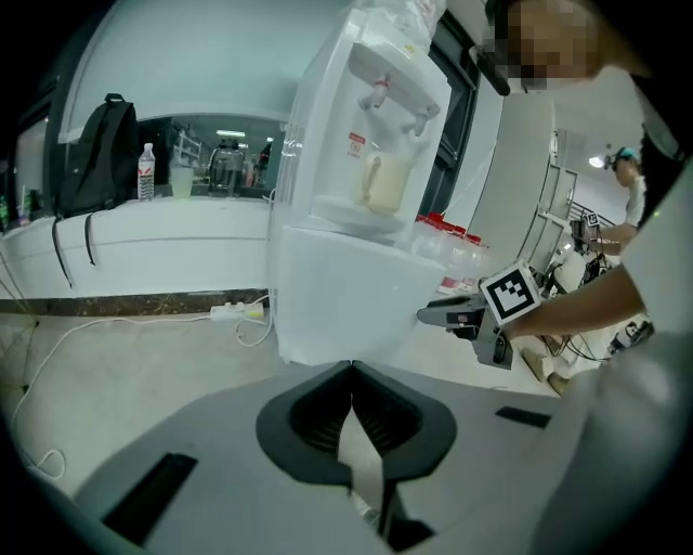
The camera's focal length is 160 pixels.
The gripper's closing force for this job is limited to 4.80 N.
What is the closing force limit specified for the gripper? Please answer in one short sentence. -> The closing force limit is 4.80 N.
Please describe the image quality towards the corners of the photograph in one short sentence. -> The corners are dark and the view is visibly curved, as with a wide-angle lens.
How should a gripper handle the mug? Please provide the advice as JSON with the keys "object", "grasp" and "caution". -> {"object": "mug", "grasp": "Hold it firmly by the handle or around the body.", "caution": "Keep it upright, as it may contain liquid."}
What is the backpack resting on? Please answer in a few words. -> A white ledge by the window.
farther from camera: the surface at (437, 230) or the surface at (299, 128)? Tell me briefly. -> The surface at (437, 230) is further away.
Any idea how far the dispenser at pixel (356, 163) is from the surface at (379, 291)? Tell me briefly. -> Somewhere around 24.3 cm.
